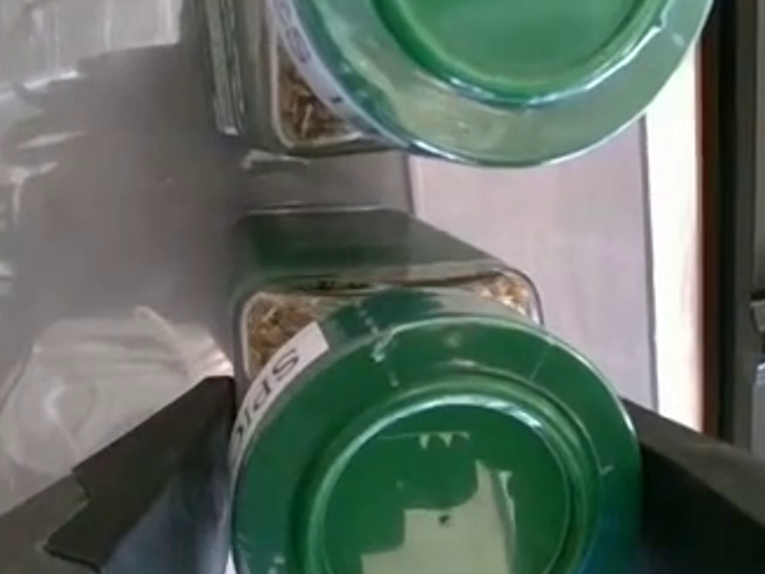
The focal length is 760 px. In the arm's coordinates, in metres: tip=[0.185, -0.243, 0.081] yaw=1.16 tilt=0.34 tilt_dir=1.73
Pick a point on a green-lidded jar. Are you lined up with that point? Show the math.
Green-lidded jar: pixel (427, 512)
Spot straight below the gripper: (404, 411)
Error right in the image ≈ -0.009 m (measured in the arm's xy plane; from this camera angle, the point appears right of the landing spot)
Error up in the image ≈ 0.000 m
Image right, in the arm's axes = (cos(yaw), sin(yaw)) = (cos(1.16), sin(1.16)) = (0.399, 0.917)
Image up, in the arm's axes = (-sin(yaw), cos(yaw)) = (-0.917, 0.399)
Move = error right × image right + error up × image up = -0.009 × (0.399, 0.917) + 0.000 × (-0.917, 0.399) = (-0.004, -0.008) m
New position = tip + move = (0.185, -0.243) + (-0.004, -0.008) = (0.181, -0.251) m
Distance to move = √((-0.004)² + (-0.008)²) = 0.009 m
Lined up (within 0.02 m)? 0.009 < 0.02, so yes
